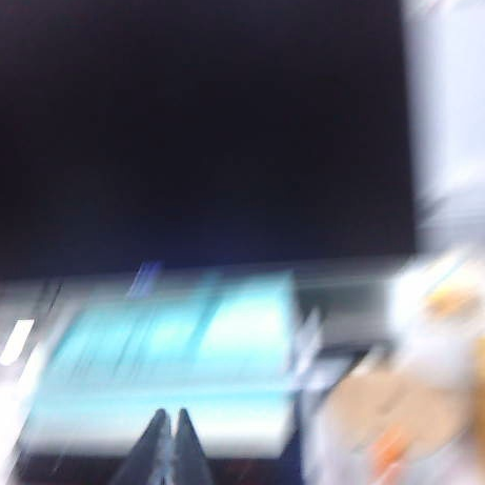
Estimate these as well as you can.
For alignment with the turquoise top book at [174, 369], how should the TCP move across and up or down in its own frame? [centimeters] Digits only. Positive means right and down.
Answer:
[-4.0, 26.1]
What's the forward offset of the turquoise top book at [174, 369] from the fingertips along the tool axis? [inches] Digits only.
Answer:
9.8
